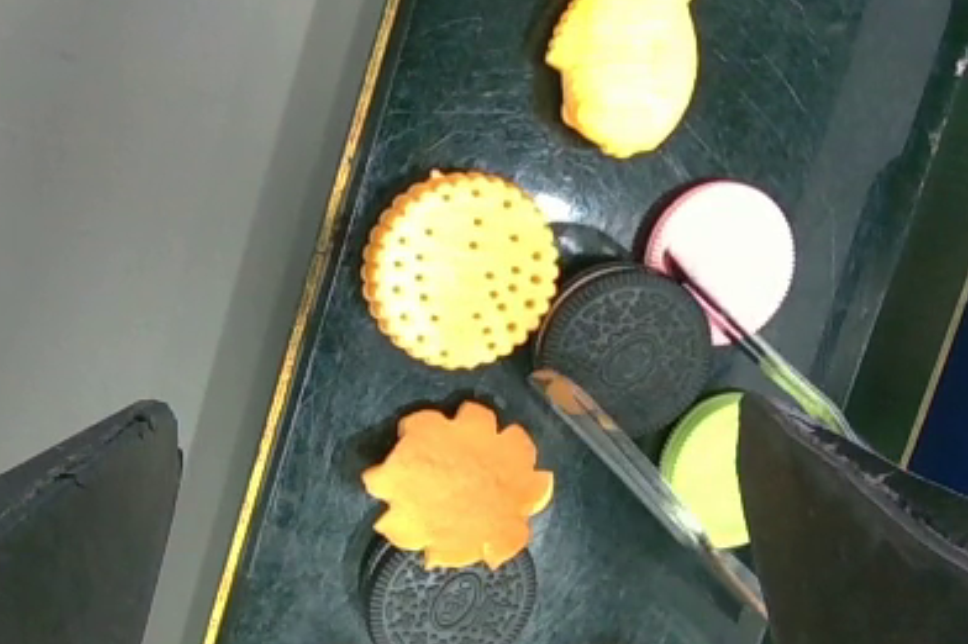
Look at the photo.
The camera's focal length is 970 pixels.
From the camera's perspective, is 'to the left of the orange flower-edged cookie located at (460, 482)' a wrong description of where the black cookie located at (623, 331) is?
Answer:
Yes
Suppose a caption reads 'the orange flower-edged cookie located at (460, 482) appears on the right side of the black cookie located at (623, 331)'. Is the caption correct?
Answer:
No
